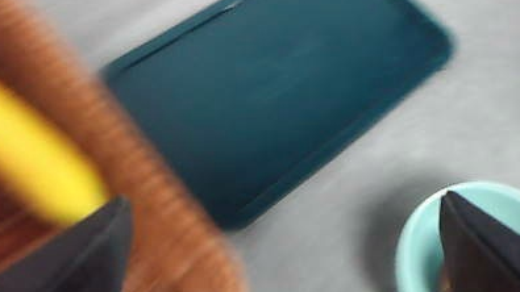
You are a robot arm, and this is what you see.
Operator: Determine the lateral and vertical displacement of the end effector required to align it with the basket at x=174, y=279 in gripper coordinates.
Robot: left: 0.071 metres / down: 0.182 metres
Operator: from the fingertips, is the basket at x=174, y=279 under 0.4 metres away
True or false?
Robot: true
